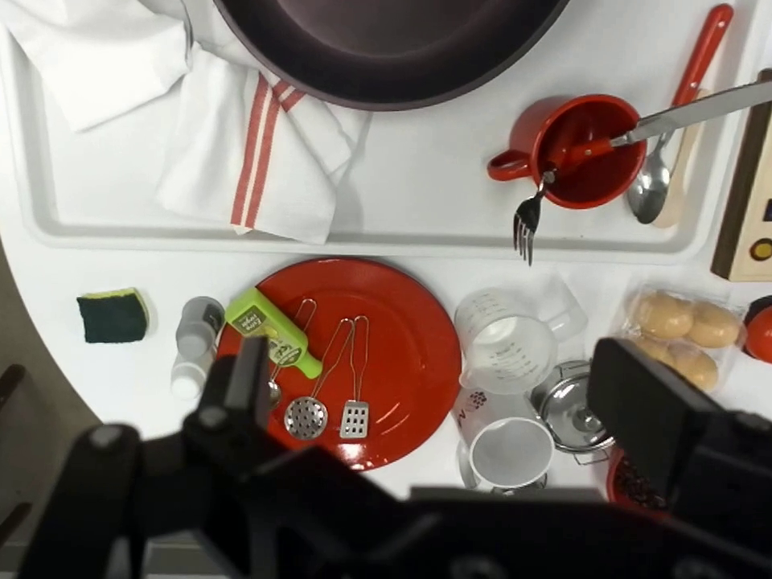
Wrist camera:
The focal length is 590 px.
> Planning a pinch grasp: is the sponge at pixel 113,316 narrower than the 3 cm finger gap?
nope
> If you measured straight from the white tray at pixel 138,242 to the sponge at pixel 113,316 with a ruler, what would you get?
about 9.1 cm
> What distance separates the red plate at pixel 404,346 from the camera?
about 60.1 cm
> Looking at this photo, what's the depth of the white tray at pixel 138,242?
about 57.0 cm
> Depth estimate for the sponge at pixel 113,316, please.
about 60.9 cm
